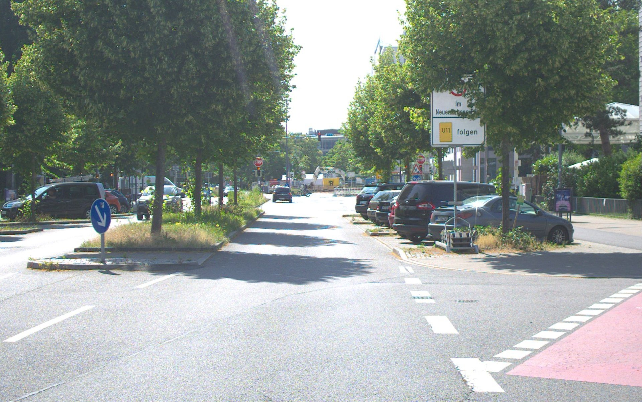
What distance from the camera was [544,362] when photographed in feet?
32.1

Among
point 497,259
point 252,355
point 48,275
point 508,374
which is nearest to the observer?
point 508,374

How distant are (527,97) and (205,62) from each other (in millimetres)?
7055

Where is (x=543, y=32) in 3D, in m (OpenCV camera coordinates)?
(4.83, -3.50, 24.66)

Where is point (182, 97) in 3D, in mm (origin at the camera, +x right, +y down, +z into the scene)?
(-2943, -2107, 24642)

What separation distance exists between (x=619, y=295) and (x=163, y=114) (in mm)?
12945

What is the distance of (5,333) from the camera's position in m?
11.3

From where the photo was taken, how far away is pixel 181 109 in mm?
25101

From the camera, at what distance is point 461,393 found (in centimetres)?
849

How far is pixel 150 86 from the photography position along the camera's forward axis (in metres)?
25.0

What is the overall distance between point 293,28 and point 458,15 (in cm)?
392

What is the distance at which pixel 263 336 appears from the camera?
11.2 metres

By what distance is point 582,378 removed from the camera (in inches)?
359

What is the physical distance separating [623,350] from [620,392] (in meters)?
2.12

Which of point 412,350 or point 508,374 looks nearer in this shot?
point 508,374

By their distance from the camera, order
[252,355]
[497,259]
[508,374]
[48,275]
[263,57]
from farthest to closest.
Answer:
1. [263,57]
2. [497,259]
3. [48,275]
4. [252,355]
5. [508,374]

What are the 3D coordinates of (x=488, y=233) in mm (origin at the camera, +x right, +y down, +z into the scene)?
(3875, 834, 26143)

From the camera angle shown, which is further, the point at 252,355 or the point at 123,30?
the point at 123,30

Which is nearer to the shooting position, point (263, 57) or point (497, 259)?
point (497, 259)

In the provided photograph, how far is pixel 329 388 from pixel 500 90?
1757 cm

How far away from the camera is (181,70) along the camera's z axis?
79.4ft

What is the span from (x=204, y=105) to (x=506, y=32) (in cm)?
676

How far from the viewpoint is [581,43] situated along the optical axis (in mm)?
24857
